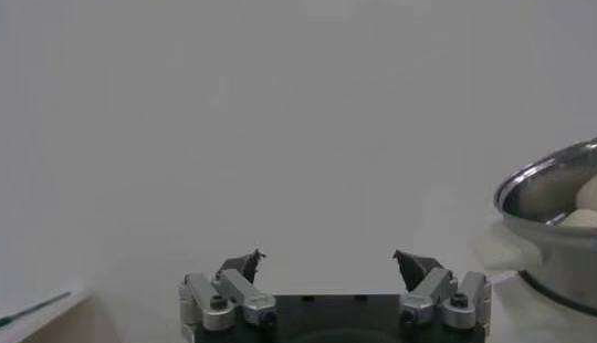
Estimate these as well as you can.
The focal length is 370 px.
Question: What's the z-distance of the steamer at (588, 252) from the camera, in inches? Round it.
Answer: 10 inches

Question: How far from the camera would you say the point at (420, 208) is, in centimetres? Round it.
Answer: 64 centimetres

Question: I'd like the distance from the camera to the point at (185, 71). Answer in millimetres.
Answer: 631 millimetres

